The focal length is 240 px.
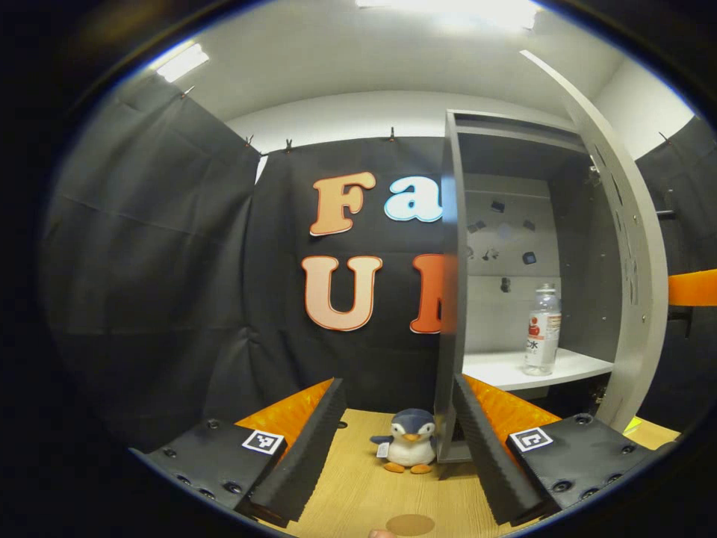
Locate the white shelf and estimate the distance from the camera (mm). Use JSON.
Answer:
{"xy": [509, 370], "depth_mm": 376}

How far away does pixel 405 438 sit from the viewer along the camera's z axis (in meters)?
0.380

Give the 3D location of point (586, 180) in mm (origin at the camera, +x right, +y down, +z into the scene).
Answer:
(552, -262, 346)

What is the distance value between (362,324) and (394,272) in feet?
0.795

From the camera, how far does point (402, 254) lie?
838 mm

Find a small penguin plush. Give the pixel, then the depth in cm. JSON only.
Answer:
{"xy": [405, 450], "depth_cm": 38.5}

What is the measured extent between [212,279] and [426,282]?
0.818 metres

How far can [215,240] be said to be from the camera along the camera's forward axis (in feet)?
2.854

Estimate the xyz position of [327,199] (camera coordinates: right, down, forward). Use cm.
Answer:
(-14.4, -34.6, 100.5)

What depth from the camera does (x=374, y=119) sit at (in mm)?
1112

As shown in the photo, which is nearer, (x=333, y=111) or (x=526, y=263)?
(x=526, y=263)

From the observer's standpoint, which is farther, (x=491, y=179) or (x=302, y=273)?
(x=302, y=273)

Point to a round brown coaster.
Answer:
(410, 524)

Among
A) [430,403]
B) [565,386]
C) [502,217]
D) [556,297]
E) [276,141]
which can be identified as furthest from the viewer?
[276,141]

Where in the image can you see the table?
(367, 493)

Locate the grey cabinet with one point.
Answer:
(451, 299)

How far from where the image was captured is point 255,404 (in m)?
0.808

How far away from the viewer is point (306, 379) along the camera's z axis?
2.935 feet

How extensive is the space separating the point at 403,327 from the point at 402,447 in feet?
1.514

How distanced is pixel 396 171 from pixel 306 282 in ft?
2.170

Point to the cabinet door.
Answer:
[636, 247]

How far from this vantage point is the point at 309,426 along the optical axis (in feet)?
0.290

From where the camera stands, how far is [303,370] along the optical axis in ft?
2.970
